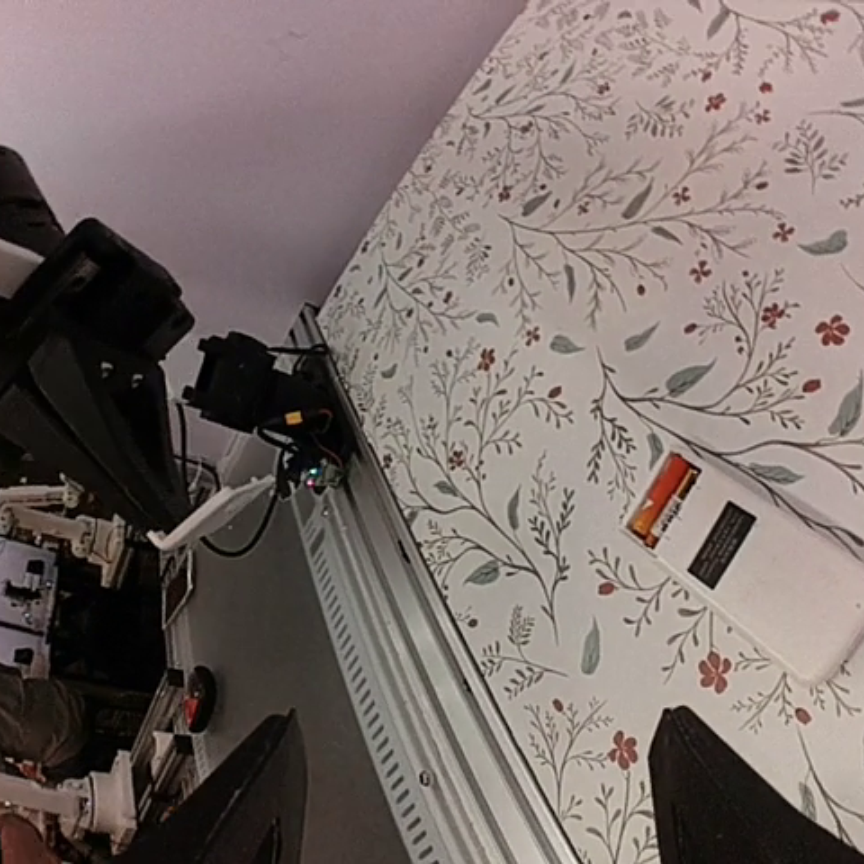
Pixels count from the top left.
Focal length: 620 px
L/R offset to the dark label at (724, 540) from the tips?
right 4.4 inches

What's the camera's distance to the dark label at (724, 540)?
9.9 inches

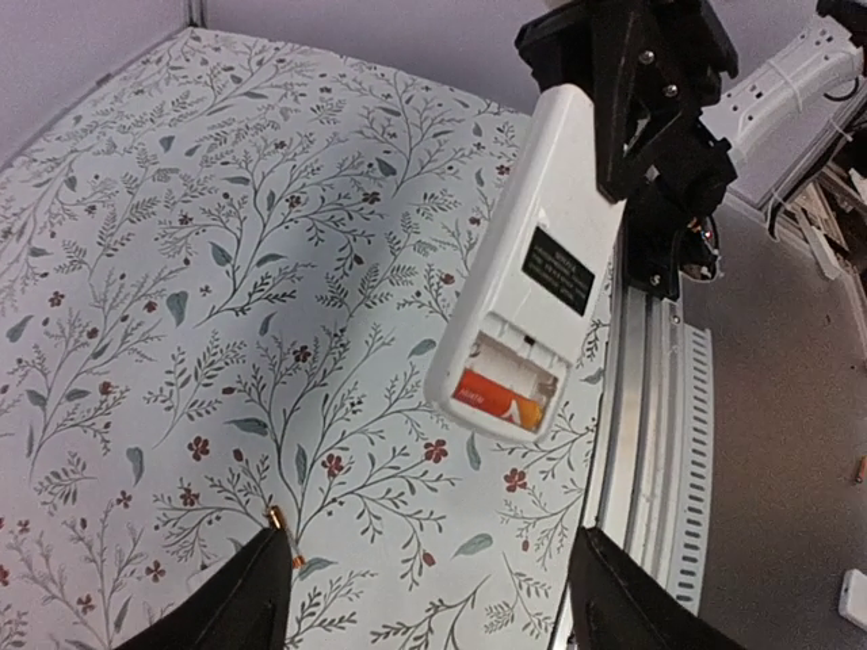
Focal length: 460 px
L/R offset to the orange battery at (477, 392) from the tips?
right 0.6 inches

What's the camera's distance to the orange battery at (477, 392)?
5.6 inches

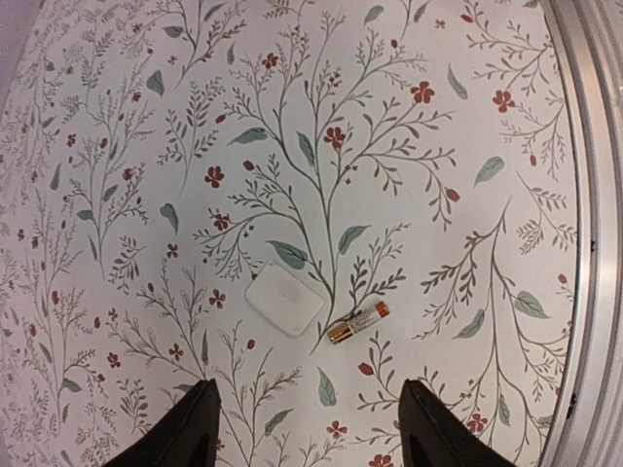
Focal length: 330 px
L/R offset to the small white cover plate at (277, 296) from the tips?
left 0.9 inches

What's the camera's distance to the small white cover plate?
8.8 inches

